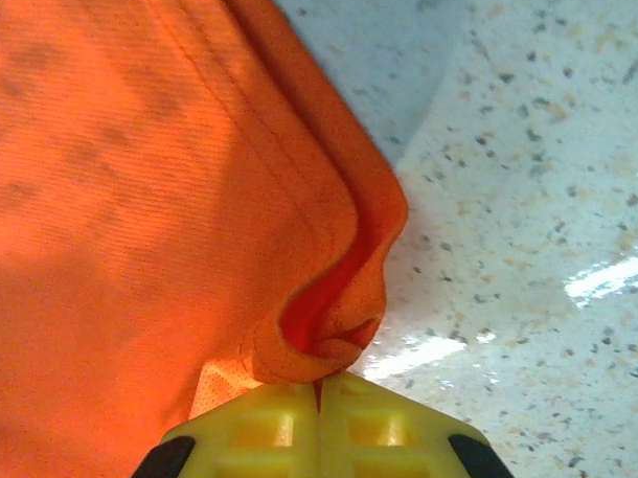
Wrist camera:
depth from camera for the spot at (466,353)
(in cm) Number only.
10.7
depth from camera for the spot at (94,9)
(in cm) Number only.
11.0
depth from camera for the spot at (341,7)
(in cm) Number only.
9.3
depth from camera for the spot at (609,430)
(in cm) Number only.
10.1
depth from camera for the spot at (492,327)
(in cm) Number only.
10.3
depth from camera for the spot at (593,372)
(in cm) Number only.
9.9
